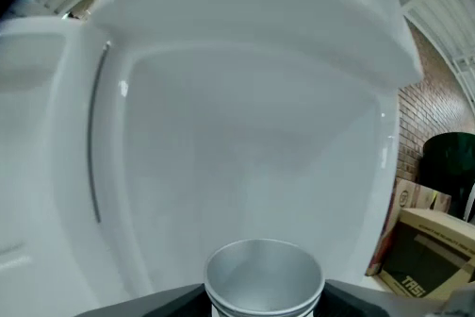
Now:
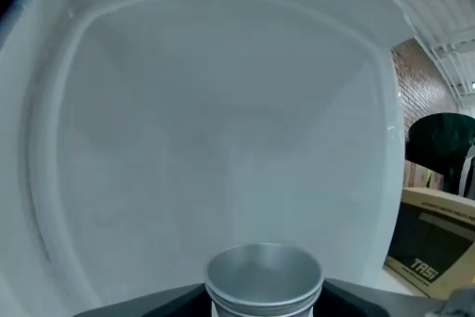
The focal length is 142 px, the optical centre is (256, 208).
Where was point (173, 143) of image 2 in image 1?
[200, 155]
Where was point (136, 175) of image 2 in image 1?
[165, 179]
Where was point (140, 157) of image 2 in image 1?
[170, 164]
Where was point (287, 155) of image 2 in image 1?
[297, 173]
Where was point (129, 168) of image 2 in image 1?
[159, 172]
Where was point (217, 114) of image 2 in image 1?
[239, 133]
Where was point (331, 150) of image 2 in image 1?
[337, 170]
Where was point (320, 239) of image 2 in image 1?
[319, 247]
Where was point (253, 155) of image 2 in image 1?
[267, 171]
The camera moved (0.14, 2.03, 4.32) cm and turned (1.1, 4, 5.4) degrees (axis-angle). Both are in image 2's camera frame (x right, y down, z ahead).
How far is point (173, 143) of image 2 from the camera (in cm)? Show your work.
Match in image 1: (200, 155)
Lens distortion: too large to triangulate
Depth ≈ 19.5 cm
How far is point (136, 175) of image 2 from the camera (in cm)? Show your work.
Match in image 1: (165, 179)
Lens distortion: too large to triangulate
Depth ≈ 19.3 cm
